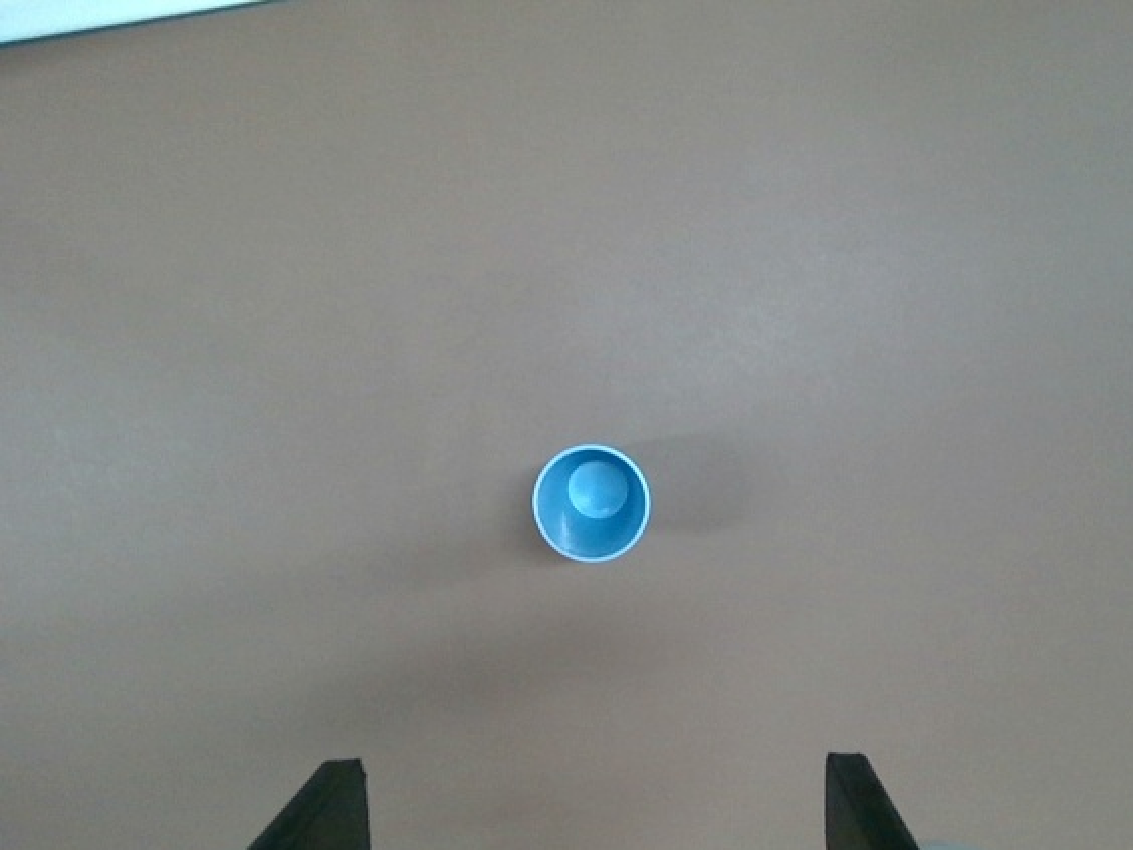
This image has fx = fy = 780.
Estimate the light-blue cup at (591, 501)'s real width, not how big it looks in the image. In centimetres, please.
8.8cm
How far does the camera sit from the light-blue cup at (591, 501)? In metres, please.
0.617m
